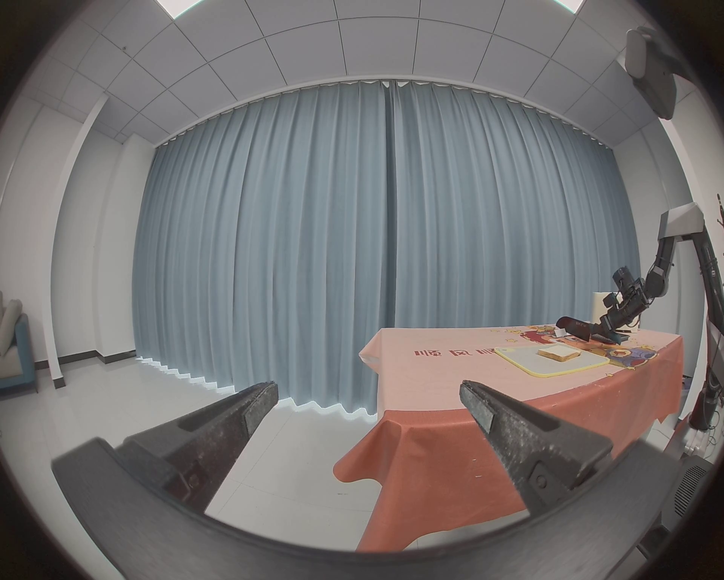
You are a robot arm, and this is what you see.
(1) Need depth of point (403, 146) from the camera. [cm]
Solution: 125
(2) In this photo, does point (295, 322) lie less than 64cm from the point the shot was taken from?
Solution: No
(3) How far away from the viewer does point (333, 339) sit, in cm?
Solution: 133
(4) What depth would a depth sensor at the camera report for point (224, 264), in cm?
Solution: 139
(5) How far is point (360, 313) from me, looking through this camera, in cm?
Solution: 129
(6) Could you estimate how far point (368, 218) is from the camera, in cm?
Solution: 128
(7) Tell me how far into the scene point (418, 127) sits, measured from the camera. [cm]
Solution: 124
